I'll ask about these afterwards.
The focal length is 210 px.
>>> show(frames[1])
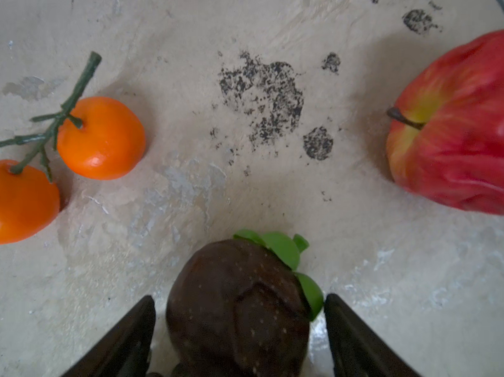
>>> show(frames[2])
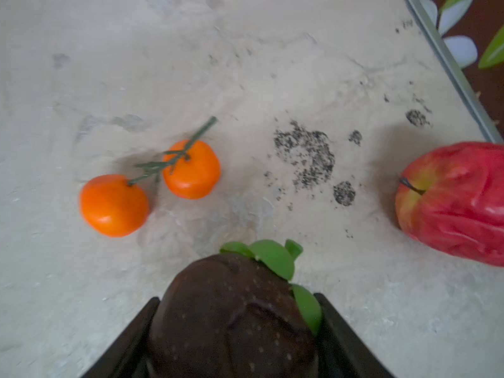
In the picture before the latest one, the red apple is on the right.
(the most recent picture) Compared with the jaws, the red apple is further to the right in the image.
